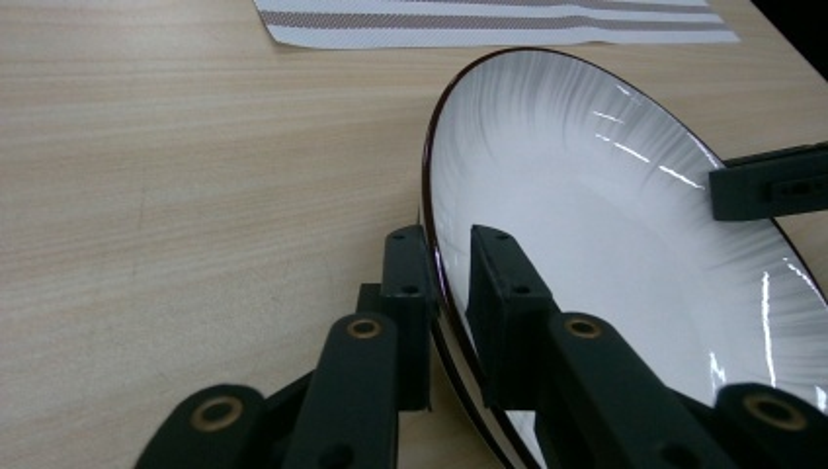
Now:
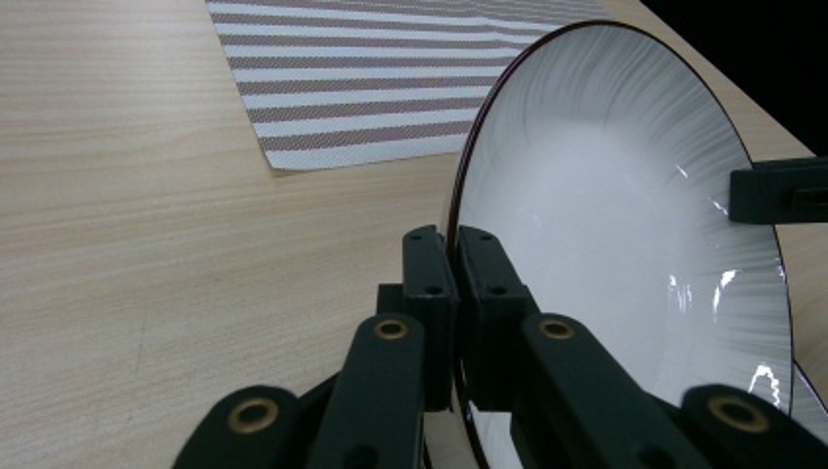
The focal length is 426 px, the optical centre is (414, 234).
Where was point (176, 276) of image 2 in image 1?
[176, 141]
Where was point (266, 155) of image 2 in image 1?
[268, 28]
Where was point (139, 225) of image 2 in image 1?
[133, 88]
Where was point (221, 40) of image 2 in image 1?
out of view
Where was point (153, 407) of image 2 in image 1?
[158, 264]
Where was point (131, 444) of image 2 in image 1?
[138, 296]
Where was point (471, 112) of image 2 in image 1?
[484, 6]
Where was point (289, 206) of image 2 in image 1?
[294, 82]
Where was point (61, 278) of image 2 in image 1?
[51, 133]
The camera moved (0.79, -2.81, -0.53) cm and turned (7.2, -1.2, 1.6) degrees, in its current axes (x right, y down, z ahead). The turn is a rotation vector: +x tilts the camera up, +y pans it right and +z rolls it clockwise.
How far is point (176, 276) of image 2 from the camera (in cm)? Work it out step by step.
In image 1: (176, 141)
Lens distortion: small
Corrected for the turn = (176, 141) rotated by (-7.2, 1.2, -1.6) degrees = (190, 203)
Disparity in y = 203 − 276 = -73 px
Pixels from centre = 203 − 234 = -31 px
Depth = (focal length × move down − pixels from centre × move ahead) ÷ disparity = (426 × (-2.81) − (-31) × (-0.53)) ÷ (-73) = (-1197.06 − 16.43) ÷ (-73) = -1213.49 ÷ (-73) = 16.6 cm
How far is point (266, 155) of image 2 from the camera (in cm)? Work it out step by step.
In image 1: (268, 28)
Lens distortion: small
Corrected for the turn = (268, 28) rotated by (-7.2, 1.2, -1.6) degrees = (280, 95)
Disparity in y = 95 − 155 = -60 px
Pixels from centre = 95 − 234 = -139 px
Depth = (focal length × move down − pixels from centre × move ahead) ÷ disparity = (426 × (-2.81) − (-139) × (-0.53)) ÷ (-60) = (-1197.06 − 73.67) ÷ (-60) = -1270.73 ÷ (-60) = 21.2 cm
